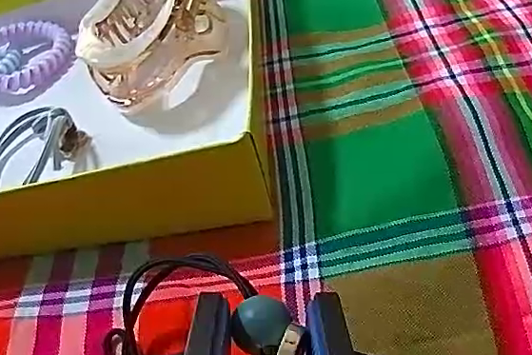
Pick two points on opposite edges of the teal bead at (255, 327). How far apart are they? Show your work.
Physical size ≈ 1.2 cm
Endpoints: (243, 348), (274, 297)
Size in the image = sqrt((274 - 243)^2 + (348 - 297)^2) = 60 px
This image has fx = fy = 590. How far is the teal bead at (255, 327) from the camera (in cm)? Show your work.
Depth = focal length * physical size / size in the image = 590 * 1.2 / 60 = 11.8 cm
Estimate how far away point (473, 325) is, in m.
0.137
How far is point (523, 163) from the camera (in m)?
0.168
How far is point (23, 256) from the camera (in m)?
0.185
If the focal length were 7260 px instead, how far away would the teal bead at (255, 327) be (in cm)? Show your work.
Depth = focal length * physical size / size in the image = 7260 * 1.2 / 60 = 145.2 cm
